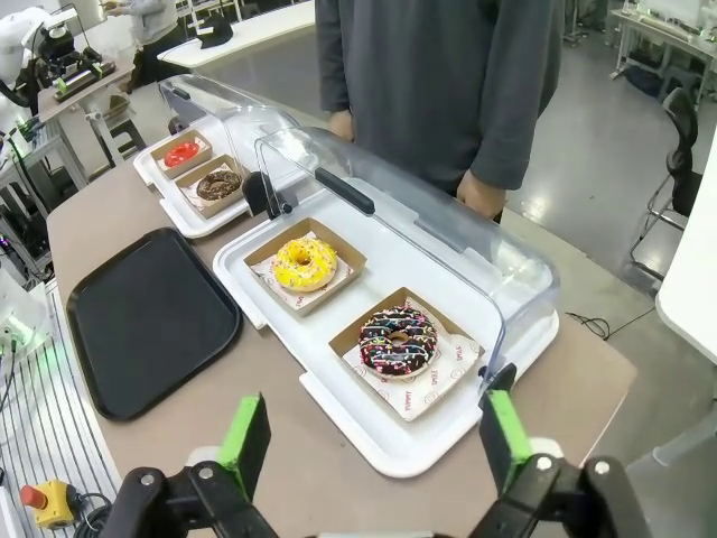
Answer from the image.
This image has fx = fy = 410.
What's the depth of the point at (595, 140) in this frame? Report lengths in m.
Answer:
roughly 2.16 m
Depth reading at the point at (370, 345)? Report lengths in m.
Answer:
roughly 0.47 m
In this picture, how far from the camera is the point at (632, 223)? Report lengths in m.
Answer:
roughly 1.67 m
What's the depth of the point at (417, 413) in this frame? Report lengths in m.
Answer:
roughly 0.43 m
